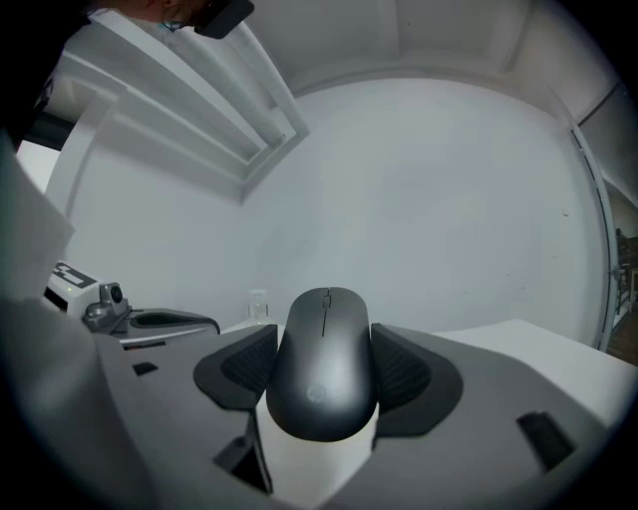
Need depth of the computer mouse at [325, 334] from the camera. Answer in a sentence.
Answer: The camera is 80 millimetres from the computer mouse at [325, 334].
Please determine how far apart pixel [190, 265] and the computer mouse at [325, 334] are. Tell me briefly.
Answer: 859 millimetres or so.
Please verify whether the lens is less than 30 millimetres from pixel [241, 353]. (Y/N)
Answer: N.
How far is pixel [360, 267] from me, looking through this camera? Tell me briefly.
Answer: Roughly 681 millimetres.
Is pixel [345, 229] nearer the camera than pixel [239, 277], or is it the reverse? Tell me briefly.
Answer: Pixel [345, 229], I think.
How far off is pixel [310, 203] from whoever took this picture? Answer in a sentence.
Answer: It's roughly 788 millimetres from the lens.
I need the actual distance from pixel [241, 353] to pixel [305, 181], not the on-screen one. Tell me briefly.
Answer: About 882 millimetres.
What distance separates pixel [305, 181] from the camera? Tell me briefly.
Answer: Depth: 809 millimetres.
